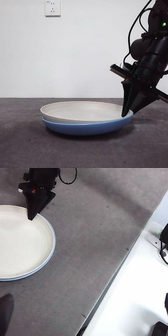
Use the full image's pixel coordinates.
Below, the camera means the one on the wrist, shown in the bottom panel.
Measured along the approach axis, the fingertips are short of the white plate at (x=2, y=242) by 35.5 cm.
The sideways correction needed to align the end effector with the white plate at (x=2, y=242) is 20.7 cm to the left.
